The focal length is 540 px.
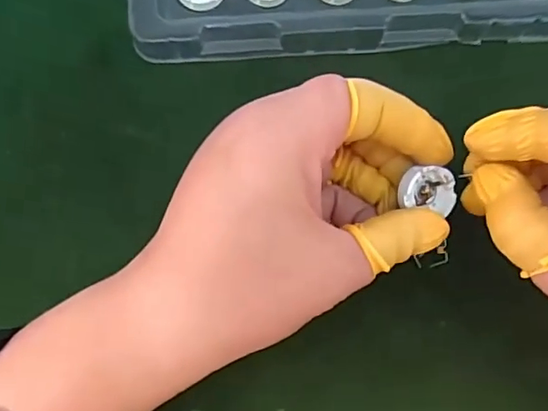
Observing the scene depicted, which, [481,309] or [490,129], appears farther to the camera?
[481,309]

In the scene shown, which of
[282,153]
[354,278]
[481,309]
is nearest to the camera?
[282,153]

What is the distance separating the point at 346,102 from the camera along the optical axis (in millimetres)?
175

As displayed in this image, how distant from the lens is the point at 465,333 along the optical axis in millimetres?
243

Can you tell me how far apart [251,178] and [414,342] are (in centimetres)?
13.0

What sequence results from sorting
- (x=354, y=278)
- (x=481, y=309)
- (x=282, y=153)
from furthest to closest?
1. (x=481, y=309)
2. (x=354, y=278)
3. (x=282, y=153)

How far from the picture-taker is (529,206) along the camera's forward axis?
0.17 metres

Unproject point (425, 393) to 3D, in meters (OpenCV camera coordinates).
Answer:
(0.069, 0.085, 0.245)

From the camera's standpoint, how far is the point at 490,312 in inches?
9.49

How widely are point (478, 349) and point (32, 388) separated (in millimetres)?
182

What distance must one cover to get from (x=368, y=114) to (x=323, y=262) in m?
0.05

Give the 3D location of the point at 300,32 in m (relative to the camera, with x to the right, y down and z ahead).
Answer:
(0.012, -0.078, 0.243)

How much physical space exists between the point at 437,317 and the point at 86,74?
20.1 centimetres

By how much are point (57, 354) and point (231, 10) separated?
0.543 ft

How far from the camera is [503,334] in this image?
240mm

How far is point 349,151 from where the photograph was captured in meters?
0.22

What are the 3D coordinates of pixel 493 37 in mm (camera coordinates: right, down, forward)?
(106, -81, 255)

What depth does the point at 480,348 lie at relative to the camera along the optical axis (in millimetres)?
242

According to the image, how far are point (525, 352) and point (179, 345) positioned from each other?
0.16 m

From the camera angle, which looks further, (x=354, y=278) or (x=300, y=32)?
(x=300, y=32)

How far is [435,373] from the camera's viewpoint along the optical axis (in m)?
0.24

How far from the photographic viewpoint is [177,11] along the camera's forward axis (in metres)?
0.25

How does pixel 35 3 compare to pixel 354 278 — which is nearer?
pixel 354 278
